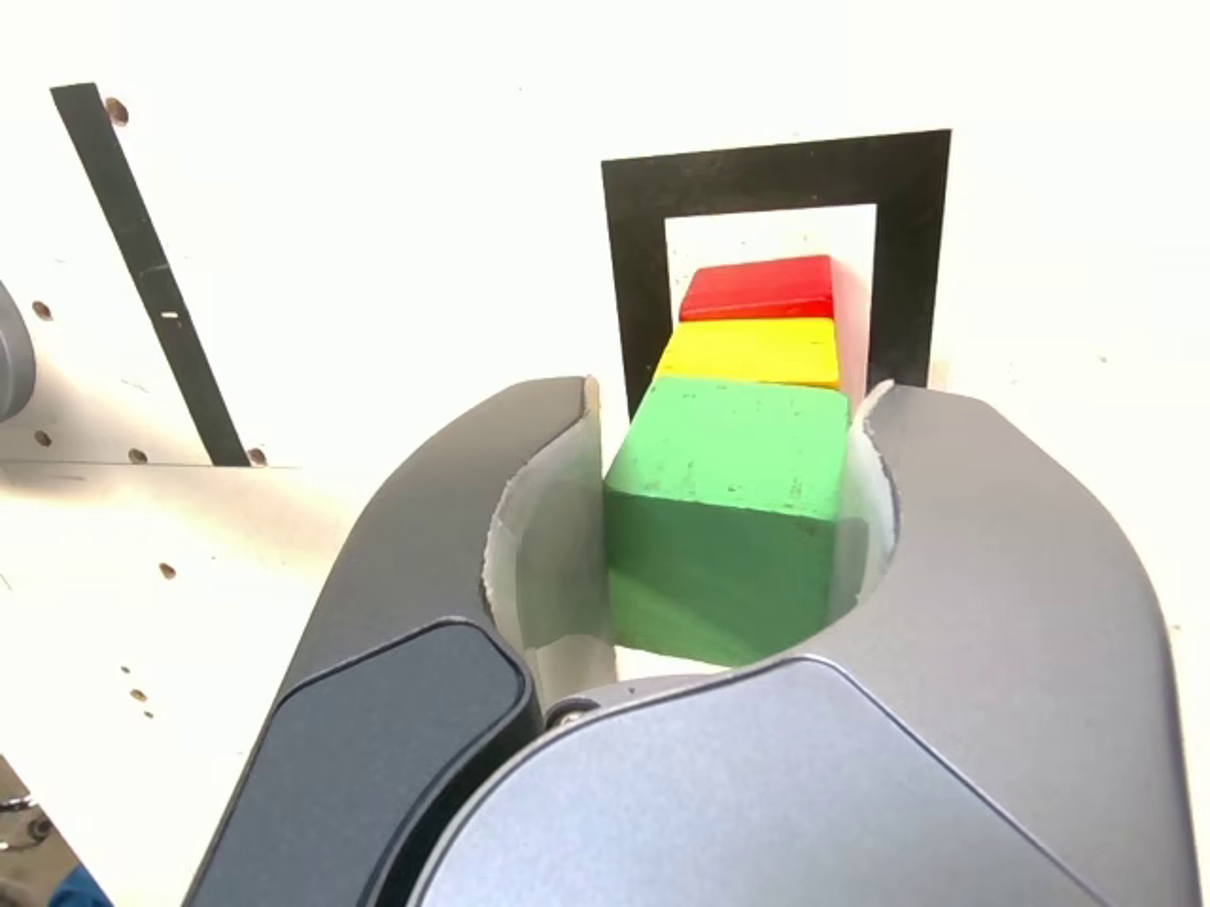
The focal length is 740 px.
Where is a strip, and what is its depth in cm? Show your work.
Position in the image: (142, 263)
Opposite edges: (72, 86), (236, 465)
Size in pixels = sqrt((236 - 72)^2 + (465 - 86)^2) = 413 px
Real size: about 15.0 cm
Distance = focal length * real size / size in pixels = 740 * 15.0 / 413 = 26.9 cm
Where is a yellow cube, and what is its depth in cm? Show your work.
Position in the image: (747, 352)
Opposite edges: (664, 353), (838, 353)
Size in pixels = 838 - 664 = 174 px
Real size: about 4.1 cm
Distance = focal length * real size / size in pixels = 740 * 4.1 / 174 = 17.4 cm
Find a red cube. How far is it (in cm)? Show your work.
Position in the image: (760, 288)
Opposite edges: (686, 289), (832, 287)
Size in pixels = sqrt((832 - 686)^2 + (289 - 287)^2) = 146 px
Real size: about 4.0 cm
Distance = focal length * real size / size in pixels = 740 * 4.0 / 146 = 20.3 cm
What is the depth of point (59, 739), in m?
0.478
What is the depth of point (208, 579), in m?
0.362
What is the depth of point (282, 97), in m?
0.236
